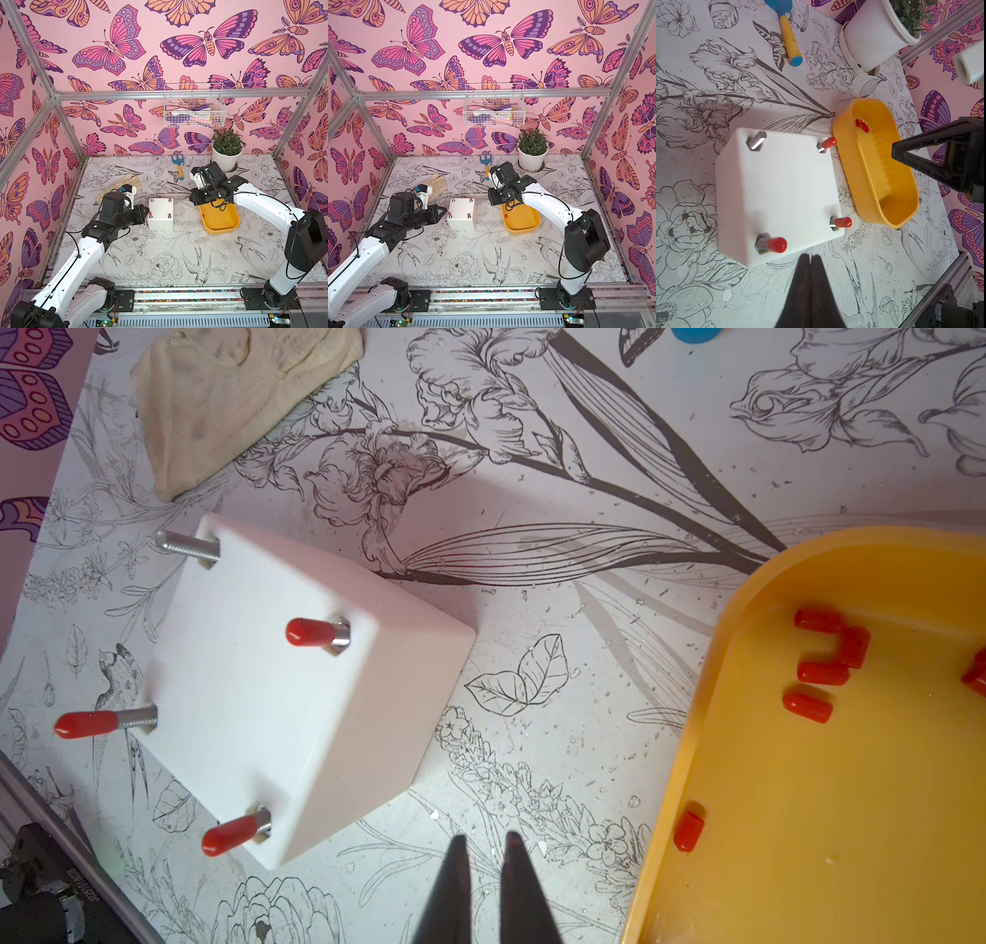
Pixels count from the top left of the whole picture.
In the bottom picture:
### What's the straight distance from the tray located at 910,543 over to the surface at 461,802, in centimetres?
around 23.2 cm

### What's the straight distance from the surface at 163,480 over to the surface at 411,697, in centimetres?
around 31.7 cm

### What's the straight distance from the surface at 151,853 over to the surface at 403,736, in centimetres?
around 29.8 cm

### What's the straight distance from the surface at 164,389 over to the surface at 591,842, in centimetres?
around 47.6 cm

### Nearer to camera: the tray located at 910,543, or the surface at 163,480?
the tray located at 910,543

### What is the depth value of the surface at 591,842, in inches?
around 8.9 in

